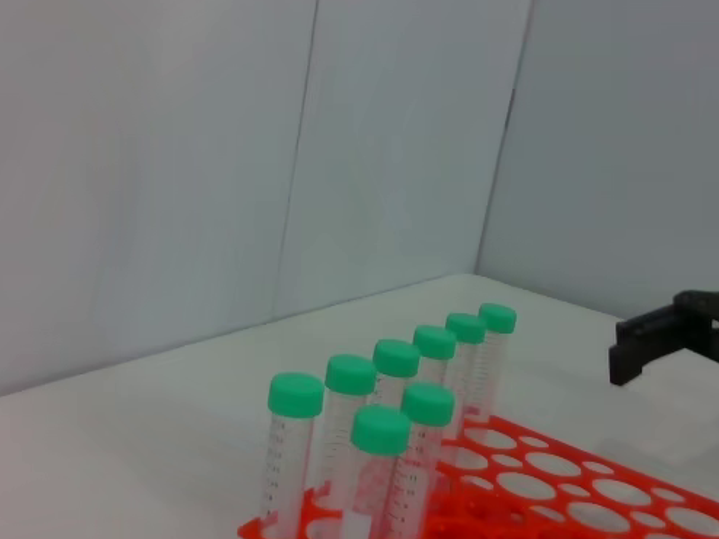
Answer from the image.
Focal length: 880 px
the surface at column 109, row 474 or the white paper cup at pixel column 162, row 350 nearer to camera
I can't spot any white paper cup.
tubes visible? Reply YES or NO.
YES.
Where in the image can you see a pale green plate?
I can't see the pale green plate here.
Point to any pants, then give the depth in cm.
The camera can't see the pants from here.
